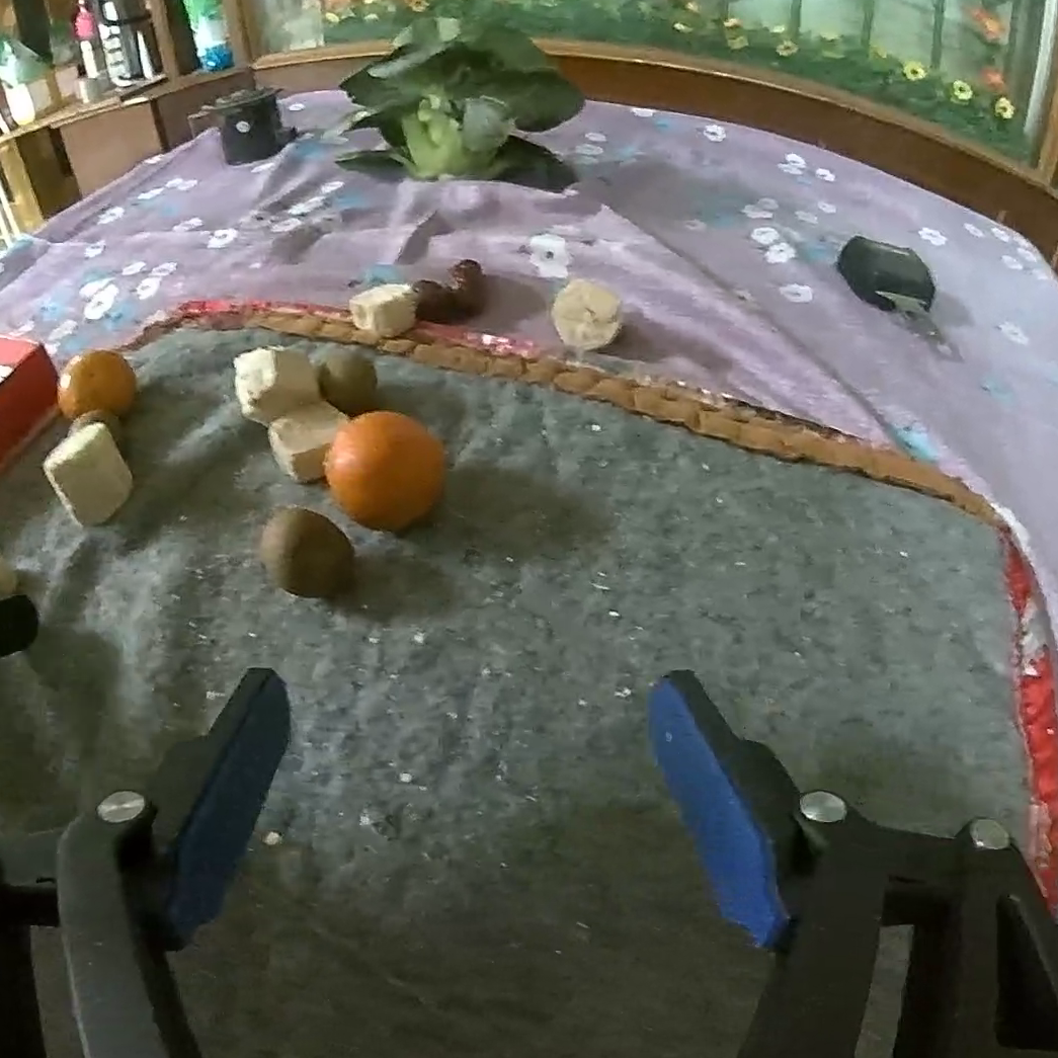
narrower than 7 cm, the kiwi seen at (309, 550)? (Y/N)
Y

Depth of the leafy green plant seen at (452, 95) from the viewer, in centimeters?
31.7 cm

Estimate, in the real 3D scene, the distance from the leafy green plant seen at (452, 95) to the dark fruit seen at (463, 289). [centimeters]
17.1 cm

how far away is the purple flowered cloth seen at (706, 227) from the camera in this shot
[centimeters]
32.4 cm

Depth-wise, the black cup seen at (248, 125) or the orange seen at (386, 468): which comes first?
the orange

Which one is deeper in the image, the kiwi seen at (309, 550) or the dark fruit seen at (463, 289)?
the dark fruit

